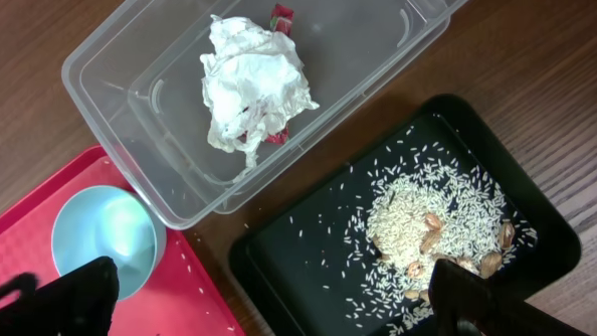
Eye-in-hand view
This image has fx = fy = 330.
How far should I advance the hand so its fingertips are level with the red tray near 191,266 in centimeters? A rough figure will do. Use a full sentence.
The approach-axis offset between the TCP and the red tray near 191,266 is 21 cm.
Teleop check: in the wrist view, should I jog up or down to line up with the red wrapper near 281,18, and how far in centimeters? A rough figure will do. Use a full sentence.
To line the gripper up with the red wrapper near 281,18 in its own frame, it must move 6 cm up.
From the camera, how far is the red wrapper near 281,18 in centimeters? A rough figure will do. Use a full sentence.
The red wrapper near 281,18 appears at a camera distance of 32 cm.
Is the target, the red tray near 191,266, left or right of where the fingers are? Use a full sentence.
The red tray near 191,266 is positioned to the gripper's left.
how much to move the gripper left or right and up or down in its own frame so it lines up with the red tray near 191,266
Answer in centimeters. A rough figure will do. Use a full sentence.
The in-plane displacement from the gripper axis to the red tray near 191,266 amounts to 9 cm left and 19 cm down.
